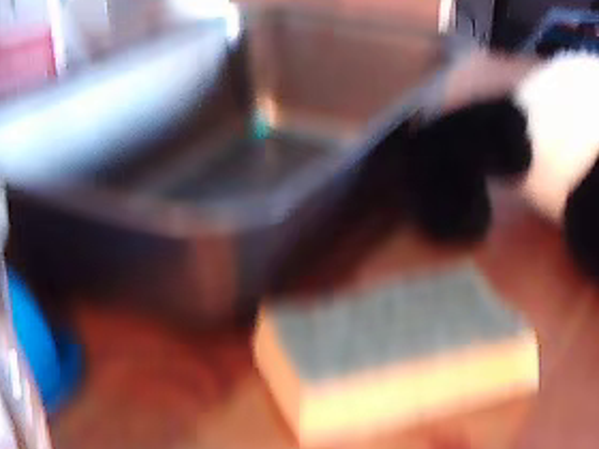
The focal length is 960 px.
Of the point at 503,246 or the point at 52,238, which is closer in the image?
the point at 52,238

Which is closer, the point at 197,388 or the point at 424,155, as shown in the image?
the point at 197,388

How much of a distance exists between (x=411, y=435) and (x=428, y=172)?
16.8 cm

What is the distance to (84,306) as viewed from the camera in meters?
0.387

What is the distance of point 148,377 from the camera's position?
346mm

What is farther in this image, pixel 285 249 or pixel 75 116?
pixel 75 116

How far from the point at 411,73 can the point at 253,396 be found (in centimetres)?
25.2

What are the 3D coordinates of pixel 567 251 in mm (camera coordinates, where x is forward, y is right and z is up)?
(440, 123, -12)

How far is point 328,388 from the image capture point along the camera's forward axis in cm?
30.6

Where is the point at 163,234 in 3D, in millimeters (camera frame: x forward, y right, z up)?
(335, -46, -4)

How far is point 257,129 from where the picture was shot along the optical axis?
56.1cm

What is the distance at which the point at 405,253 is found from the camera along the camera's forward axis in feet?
1.429

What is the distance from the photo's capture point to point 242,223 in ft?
1.070

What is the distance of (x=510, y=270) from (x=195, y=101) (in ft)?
0.663

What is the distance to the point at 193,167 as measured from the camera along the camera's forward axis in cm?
51.3

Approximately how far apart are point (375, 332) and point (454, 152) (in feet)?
0.488

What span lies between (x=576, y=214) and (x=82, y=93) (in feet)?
0.746

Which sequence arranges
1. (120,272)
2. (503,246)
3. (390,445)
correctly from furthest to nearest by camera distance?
(503,246), (120,272), (390,445)

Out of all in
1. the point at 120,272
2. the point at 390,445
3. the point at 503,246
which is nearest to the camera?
the point at 390,445

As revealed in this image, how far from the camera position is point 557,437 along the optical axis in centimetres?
31.8

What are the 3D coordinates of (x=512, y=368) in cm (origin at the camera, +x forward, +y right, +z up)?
(33.3, 7.5, -5.1)

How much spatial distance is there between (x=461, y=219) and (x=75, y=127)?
17.9cm

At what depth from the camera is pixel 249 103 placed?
0.570m
